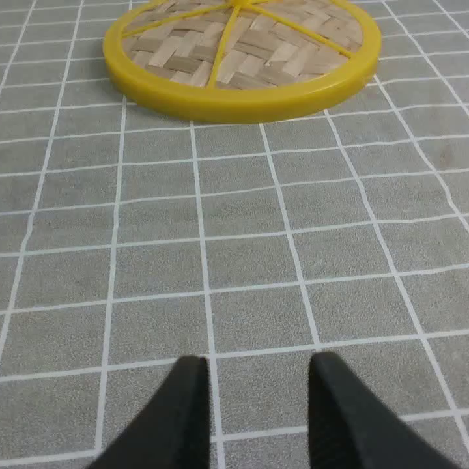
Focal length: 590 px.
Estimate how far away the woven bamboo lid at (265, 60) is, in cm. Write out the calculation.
True size ≈ 20.8 cm
Endpoints: (106, 60), (376, 60)
Size in the image = 376 - 106 = 270 px
Depth = focal length × true size / size in the image = 590 × 20.8 / 270 = 45.5 cm
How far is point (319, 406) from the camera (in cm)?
10.4
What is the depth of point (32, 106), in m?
0.450
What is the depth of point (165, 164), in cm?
38.8
